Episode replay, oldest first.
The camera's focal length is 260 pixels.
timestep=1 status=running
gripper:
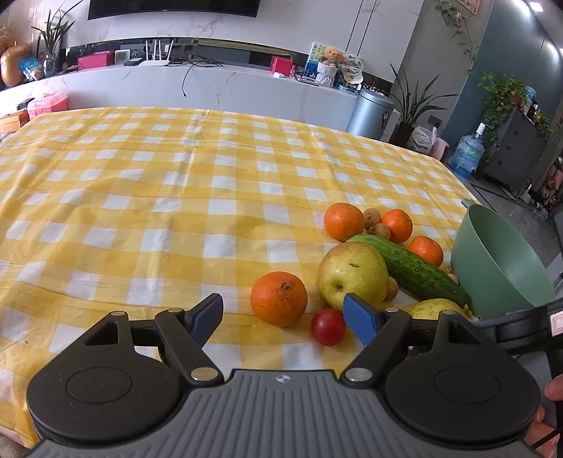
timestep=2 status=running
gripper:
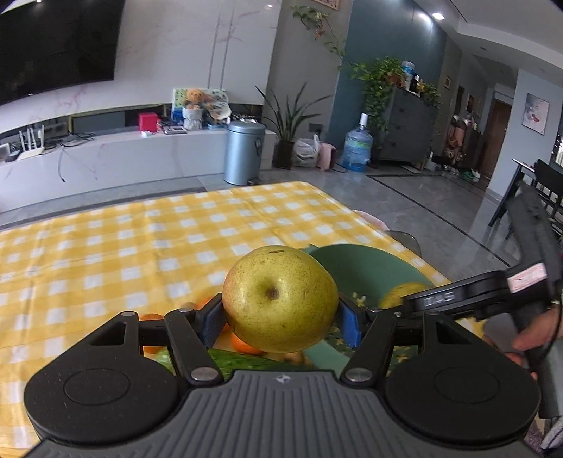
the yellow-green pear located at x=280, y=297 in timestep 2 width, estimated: 0.056 m.
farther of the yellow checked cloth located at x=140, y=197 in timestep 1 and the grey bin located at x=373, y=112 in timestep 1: The grey bin.
